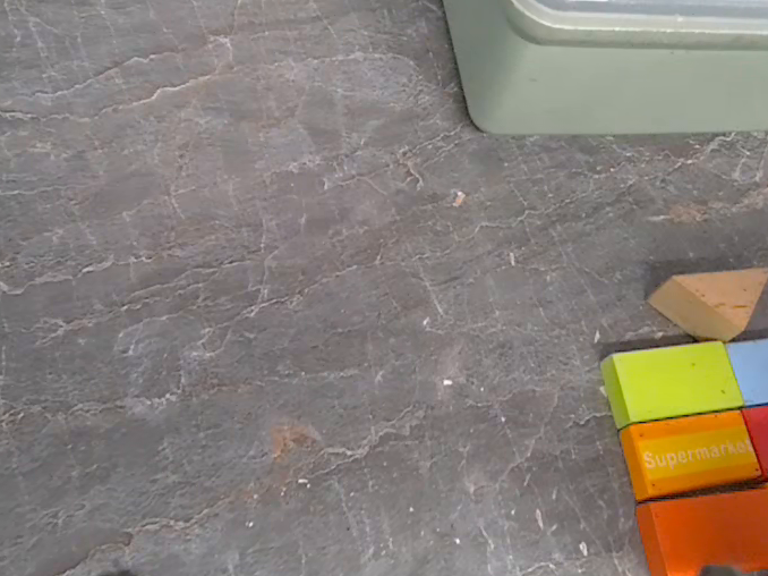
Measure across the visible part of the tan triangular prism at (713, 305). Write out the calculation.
Real size ~ 4.7 cm
Edges: (657, 311), (757, 302)
Size in pixels = sqrt((757 - 657)**2 + (311 - 302)**2) = 100 px
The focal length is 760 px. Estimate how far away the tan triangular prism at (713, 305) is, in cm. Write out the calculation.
Depth = focal length * real size / size in pixels = 760 * 4.7 / 100 = 35.7 cm
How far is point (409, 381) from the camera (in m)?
0.343
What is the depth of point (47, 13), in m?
0.394
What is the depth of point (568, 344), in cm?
36.9
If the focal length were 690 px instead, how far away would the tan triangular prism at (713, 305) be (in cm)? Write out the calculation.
Depth = focal length * real size / size in pixels = 690 * 4.7 / 100 = 32.4 cm
